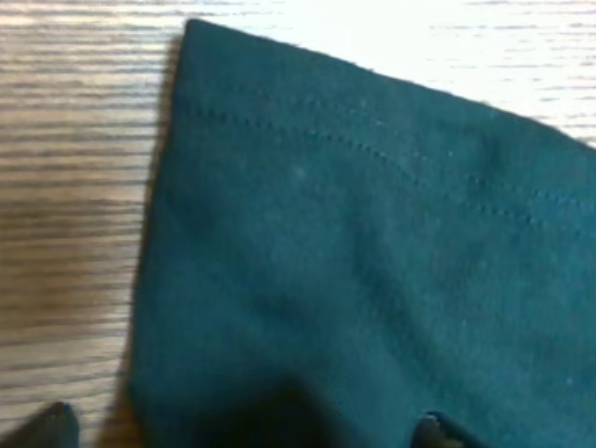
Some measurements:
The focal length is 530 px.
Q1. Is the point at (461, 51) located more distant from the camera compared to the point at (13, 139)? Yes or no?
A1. Yes

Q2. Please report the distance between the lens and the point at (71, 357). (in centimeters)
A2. 12.2

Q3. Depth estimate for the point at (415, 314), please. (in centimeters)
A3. 13.7

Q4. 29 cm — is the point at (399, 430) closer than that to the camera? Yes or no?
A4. Yes

